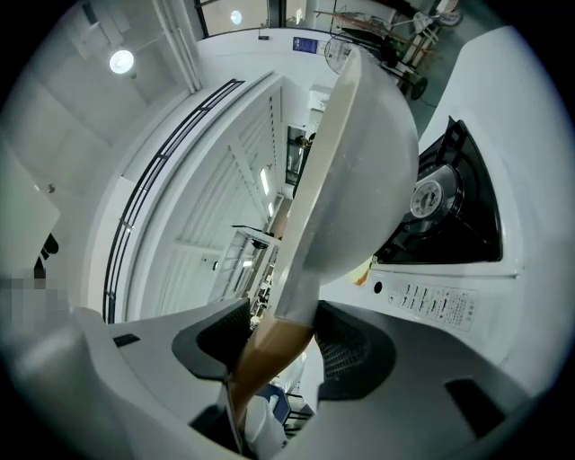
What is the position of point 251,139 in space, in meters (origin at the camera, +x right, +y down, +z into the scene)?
(-0.798, -2.206, 2.736)

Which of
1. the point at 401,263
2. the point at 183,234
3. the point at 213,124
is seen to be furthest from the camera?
the point at 183,234

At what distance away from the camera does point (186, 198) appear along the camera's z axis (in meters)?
1.459

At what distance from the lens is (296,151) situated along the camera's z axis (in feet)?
13.582

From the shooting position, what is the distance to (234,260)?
1707 mm

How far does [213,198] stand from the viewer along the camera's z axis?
7.804 feet

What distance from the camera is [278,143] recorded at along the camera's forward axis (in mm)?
3937

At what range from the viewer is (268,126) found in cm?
313.1

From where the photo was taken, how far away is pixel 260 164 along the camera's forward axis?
3.745m

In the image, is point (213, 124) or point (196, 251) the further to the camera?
point (196, 251)

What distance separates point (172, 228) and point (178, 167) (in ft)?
2.651

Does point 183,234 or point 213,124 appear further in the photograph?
point 183,234

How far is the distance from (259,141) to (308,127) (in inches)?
51.27

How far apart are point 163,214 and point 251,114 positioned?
6.949 feet

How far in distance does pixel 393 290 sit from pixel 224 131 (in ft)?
7.564

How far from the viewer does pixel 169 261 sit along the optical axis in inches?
69.15

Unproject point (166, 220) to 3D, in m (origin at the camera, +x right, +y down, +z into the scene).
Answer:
(-1.387, -0.166, 1.289)
